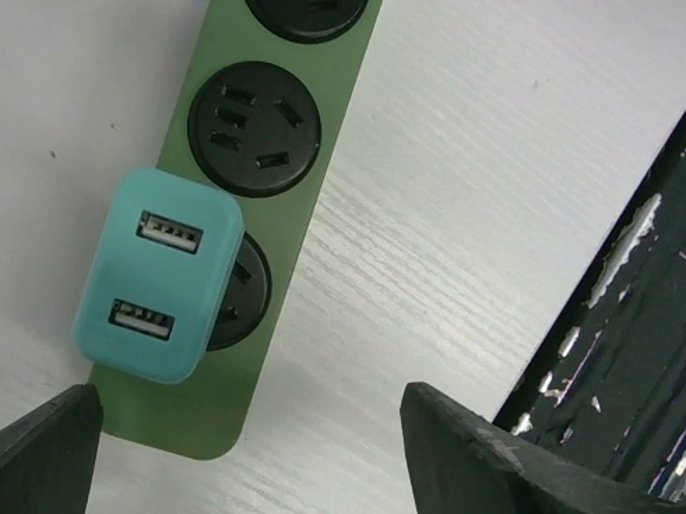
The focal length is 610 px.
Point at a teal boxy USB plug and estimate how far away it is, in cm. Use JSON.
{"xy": [172, 233], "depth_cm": 11.9}
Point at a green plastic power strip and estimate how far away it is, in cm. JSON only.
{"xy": [185, 419], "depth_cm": 16.8}
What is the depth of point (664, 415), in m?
0.218
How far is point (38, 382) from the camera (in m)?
0.191
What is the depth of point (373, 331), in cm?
20.4
